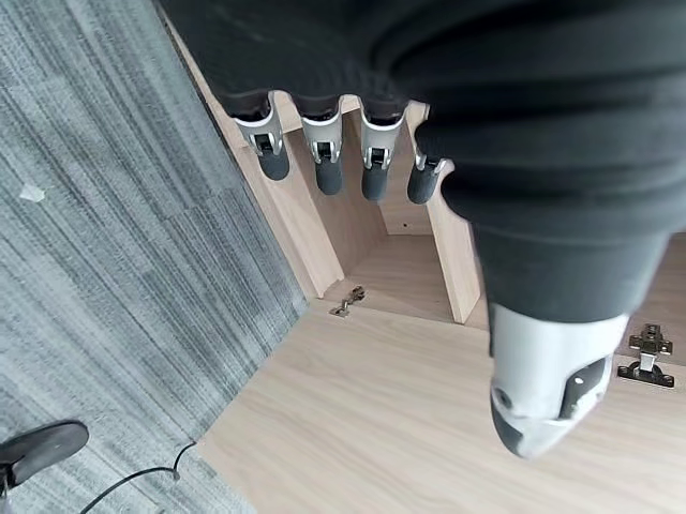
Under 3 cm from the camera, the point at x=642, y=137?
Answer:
No
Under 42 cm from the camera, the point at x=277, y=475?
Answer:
No
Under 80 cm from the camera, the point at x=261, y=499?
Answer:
Yes
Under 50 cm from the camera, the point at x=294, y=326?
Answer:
No
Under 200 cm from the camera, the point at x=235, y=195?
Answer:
Yes
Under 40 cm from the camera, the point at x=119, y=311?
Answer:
No
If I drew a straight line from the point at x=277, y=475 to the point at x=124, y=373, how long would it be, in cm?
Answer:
32.7
